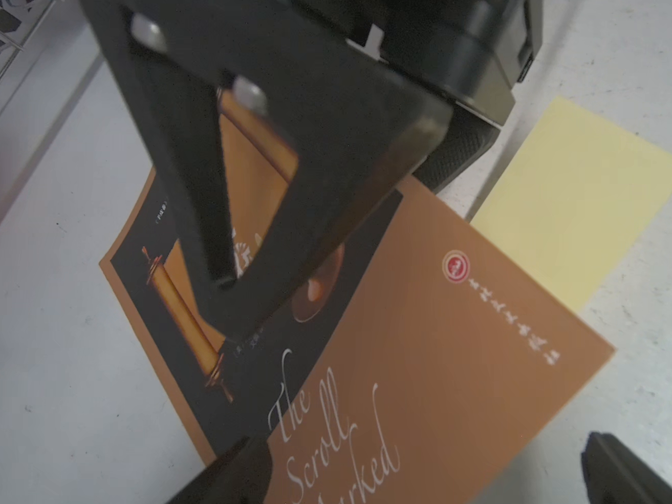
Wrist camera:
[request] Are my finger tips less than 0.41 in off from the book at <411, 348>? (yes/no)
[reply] No.
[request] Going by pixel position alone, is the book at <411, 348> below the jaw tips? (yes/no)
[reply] No.
